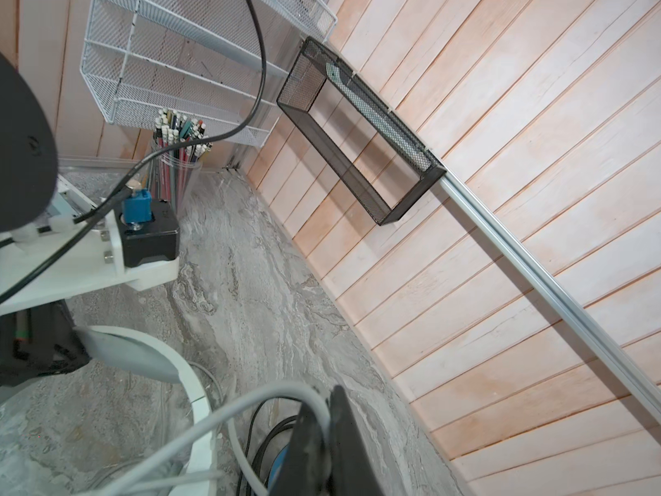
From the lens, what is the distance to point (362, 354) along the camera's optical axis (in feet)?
2.129

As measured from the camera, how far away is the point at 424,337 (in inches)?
25.30

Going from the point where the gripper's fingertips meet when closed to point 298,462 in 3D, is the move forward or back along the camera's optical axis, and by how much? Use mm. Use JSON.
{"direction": "back", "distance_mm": 34}

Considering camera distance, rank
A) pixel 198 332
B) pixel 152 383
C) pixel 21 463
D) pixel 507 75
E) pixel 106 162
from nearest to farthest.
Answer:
pixel 21 463 < pixel 152 383 < pixel 198 332 < pixel 507 75 < pixel 106 162

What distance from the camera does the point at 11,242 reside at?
0.131m

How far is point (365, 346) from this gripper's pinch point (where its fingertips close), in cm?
61.0

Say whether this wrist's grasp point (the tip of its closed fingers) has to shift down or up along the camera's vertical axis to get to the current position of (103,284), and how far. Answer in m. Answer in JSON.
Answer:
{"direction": "up", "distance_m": 0.030}

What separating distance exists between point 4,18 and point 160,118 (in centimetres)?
22.0

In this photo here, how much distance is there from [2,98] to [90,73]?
1.669 ft

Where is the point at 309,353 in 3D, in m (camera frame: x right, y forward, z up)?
(-0.044, 0.558, -0.197)

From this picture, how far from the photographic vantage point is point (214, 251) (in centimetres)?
56.4

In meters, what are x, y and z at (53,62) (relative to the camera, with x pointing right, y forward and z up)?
(-0.442, 0.423, 0.278)

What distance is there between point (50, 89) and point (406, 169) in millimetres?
659

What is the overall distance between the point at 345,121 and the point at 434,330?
1.632ft

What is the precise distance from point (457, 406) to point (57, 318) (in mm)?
705

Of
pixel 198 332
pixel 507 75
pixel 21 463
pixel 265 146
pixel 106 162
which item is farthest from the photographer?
pixel 265 146

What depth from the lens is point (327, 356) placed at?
580 millimetres

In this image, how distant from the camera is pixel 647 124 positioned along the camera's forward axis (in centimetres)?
42.6

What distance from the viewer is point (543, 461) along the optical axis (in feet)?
1.844

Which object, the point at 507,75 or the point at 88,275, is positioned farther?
the point at 507,75

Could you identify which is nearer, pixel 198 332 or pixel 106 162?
pixel 198 332

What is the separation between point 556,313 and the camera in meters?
0.517

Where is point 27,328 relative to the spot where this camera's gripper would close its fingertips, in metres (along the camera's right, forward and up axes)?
(-0.148, 0.040, 0.011)

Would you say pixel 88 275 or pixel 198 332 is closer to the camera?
pixel 88 275

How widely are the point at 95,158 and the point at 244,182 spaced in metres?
0.325

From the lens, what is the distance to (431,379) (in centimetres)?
64.9

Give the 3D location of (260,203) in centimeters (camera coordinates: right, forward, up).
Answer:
(-19.6, 75.6, 11.4)
